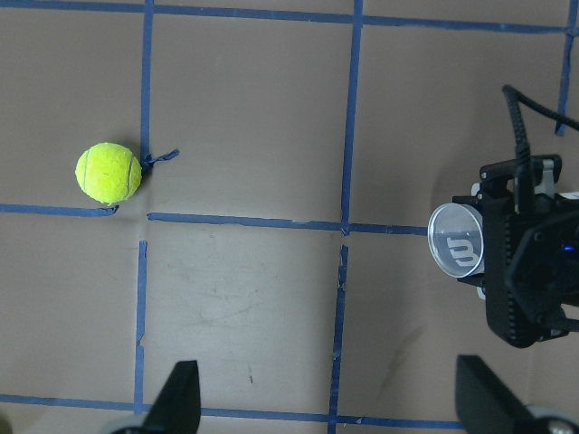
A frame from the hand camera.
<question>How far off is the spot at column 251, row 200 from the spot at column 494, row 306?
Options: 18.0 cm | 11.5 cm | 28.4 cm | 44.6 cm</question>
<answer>28.4 cm</answer>
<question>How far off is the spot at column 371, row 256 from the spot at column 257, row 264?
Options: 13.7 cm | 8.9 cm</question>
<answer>13.7 cm</answer>
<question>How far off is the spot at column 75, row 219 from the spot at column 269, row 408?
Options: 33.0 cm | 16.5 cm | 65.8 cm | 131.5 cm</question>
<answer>33.0 cm</answer>
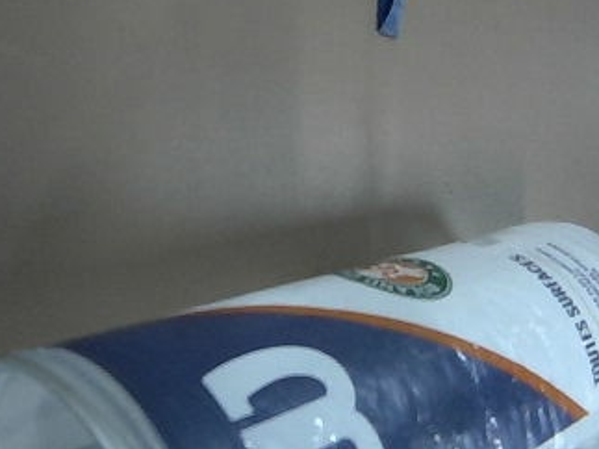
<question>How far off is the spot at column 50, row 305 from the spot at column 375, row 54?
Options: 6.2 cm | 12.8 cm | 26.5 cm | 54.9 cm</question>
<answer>12.8 cm</answer>
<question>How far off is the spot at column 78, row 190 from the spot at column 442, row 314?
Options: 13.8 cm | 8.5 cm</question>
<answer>8.5 cm</answer>
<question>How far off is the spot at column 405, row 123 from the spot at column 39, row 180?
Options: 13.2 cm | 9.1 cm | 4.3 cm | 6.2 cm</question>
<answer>13.2 cm</answer>
